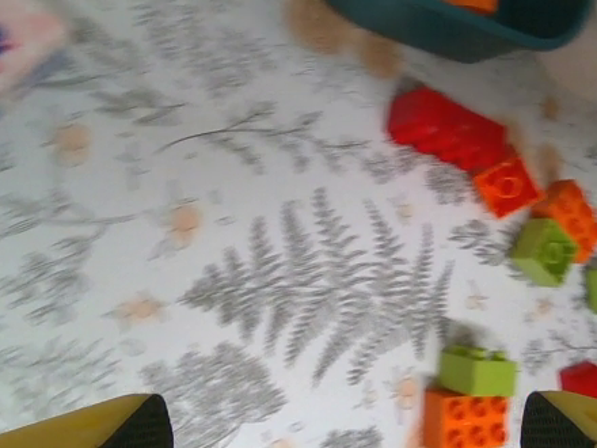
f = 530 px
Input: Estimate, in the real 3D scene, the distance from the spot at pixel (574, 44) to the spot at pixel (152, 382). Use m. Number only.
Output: 0.300
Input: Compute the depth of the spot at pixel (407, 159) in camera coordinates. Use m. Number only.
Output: 0.302
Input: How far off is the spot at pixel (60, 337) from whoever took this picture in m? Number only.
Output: 0.225
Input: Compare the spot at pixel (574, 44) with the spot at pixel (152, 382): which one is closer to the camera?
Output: spot at pixel (152, 382)
